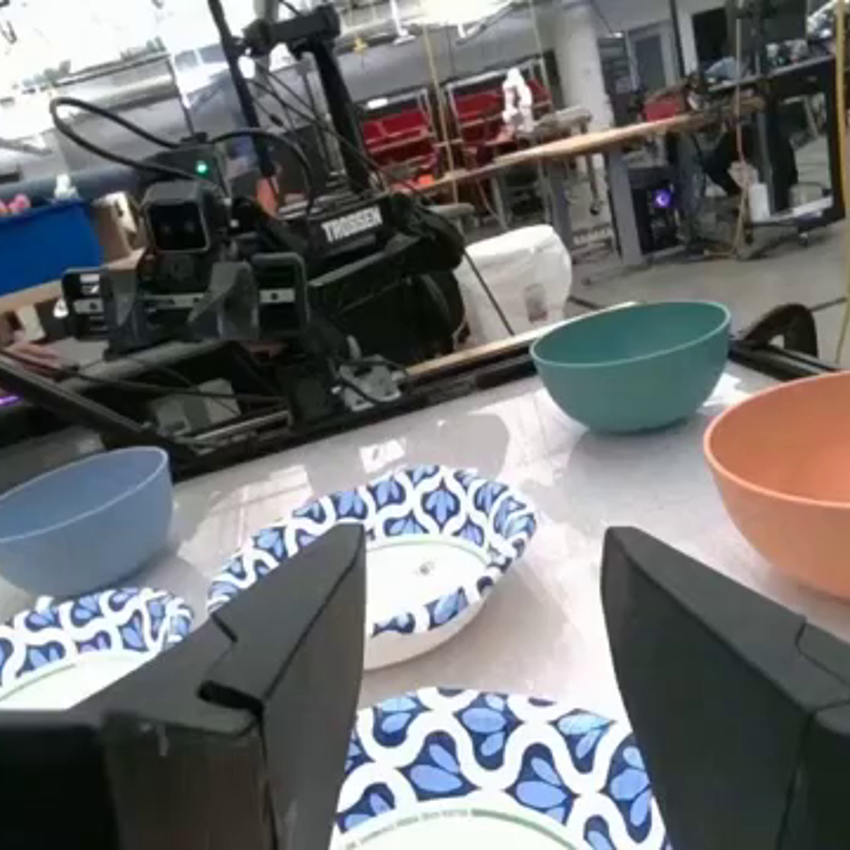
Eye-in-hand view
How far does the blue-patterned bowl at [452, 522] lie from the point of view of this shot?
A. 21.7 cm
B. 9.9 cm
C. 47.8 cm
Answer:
C
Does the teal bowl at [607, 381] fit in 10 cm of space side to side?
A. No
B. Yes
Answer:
A
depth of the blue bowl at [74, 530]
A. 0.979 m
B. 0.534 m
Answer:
B
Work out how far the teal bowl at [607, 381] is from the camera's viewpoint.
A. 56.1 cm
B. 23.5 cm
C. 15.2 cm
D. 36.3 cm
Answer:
A
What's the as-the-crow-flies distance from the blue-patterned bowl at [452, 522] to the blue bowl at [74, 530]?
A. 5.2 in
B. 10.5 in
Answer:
B
